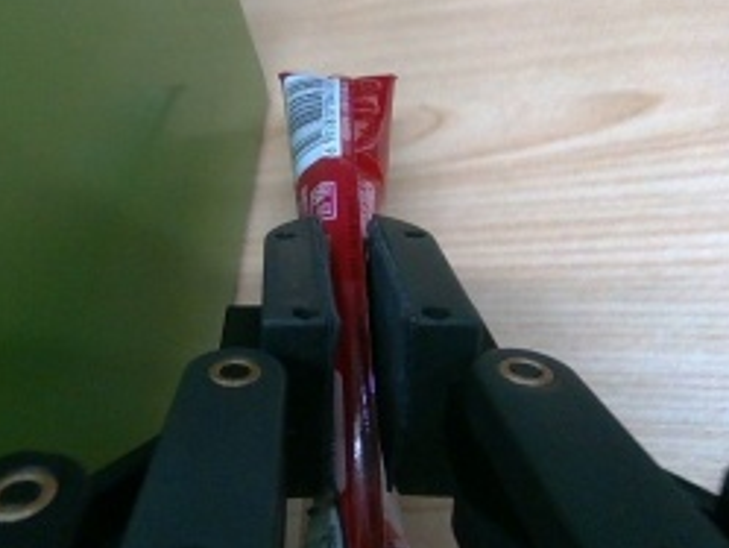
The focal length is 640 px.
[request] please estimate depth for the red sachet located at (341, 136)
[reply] 120 mm
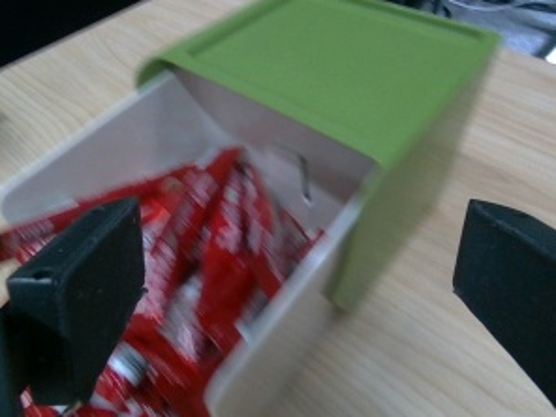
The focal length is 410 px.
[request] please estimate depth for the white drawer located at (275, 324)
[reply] 152 mm
